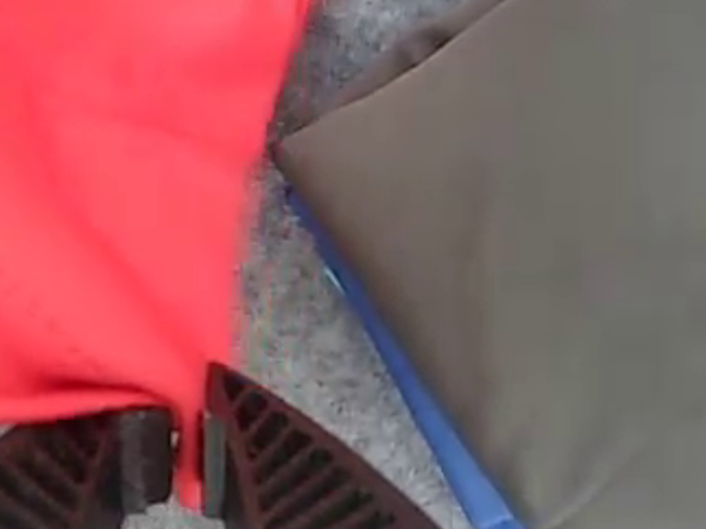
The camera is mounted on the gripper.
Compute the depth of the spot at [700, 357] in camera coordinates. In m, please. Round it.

It's 0.22m away.

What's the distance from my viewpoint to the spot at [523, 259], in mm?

203mm from the camera.

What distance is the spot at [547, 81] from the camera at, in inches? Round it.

Its depth is about 8in.

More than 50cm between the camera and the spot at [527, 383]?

no

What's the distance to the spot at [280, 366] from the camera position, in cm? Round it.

Depth: 24cm.

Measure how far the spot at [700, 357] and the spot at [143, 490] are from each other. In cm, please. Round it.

My estimate is 13cm.

